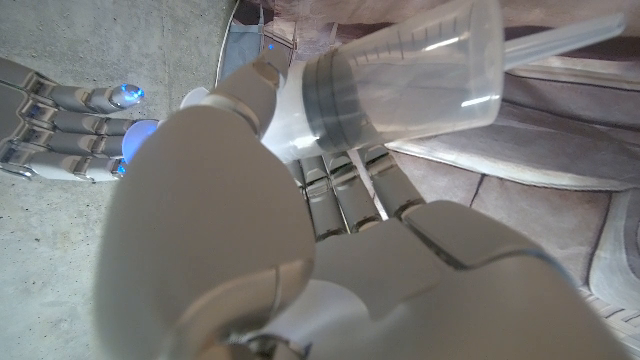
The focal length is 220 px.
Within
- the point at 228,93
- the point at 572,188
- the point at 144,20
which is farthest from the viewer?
the point at 144,20

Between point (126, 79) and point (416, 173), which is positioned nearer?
point (416, 173)

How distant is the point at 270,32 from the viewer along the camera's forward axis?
28.84 inches

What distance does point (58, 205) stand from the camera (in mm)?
643

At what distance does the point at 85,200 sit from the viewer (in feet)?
2.256

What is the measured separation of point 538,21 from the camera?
366 mm

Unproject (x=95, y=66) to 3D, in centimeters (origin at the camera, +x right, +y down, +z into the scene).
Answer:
(-60.1, -29.8, 61.3)

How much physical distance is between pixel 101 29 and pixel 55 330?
0.869 m

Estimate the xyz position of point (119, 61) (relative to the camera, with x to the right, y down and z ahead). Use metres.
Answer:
(-0.566, -0.329, 0.648)

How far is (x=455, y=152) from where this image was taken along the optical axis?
426 mm

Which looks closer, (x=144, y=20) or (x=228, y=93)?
(x=228, y=93)

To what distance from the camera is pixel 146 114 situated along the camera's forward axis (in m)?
0.739

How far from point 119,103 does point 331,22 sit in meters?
0.533

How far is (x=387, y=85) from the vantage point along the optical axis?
10.4 cm

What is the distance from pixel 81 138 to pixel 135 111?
2.169 ft

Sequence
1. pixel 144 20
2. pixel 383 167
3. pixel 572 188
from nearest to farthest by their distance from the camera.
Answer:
pixel 383 167 < pixel 572 188 < pixel 144 20

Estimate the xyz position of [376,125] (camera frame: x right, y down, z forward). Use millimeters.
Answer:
(30, -27, 111)

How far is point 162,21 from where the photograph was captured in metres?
0.700

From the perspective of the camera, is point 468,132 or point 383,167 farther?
point 468,132

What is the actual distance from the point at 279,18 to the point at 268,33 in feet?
0.196

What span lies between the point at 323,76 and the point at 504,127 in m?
0.433

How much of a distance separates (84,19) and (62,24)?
0.155 feet

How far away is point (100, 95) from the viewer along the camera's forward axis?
19.1 cm
